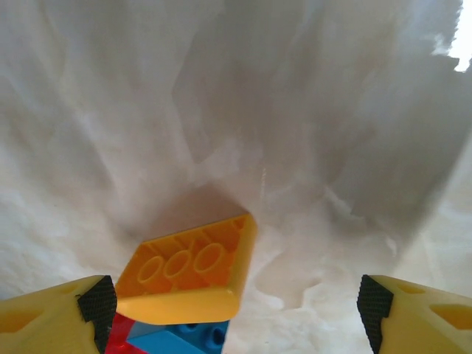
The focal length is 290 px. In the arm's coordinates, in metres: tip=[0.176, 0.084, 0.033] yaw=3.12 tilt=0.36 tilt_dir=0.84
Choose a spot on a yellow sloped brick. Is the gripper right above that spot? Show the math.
Yellow sloped brick: pixel (192, 268)
Spot straight below the gripper: (238, 289)
Gap right in the image ≈ -0.018 m
Gap up in the image ≈ -0.004 m
Image right, in the arm's axes = (cos(yaw), sin(yaw)) = (cos(3.12), sin(3.12)) = (-1.000, 0.022)
Image up, in the arm's axes = (-sin(yaw), cos(yaw)) = (-0.022, -1.000)
Move = gap right * image right + gap up * image up = -0.018 * (-1.000, 0.022) + (-0.004) * (-0.022, -1.000) = (0.018, 0.004) m
Target = tip + move = (0.176, 0.084) + (0.018, 0.004) = (0.194, 0.088) m
Length of the move = sqrt(0.018^2 + 0.004^2) = 0.018 m
Lined up (within 0.02 m)? 0.018 < 0.02, so yes
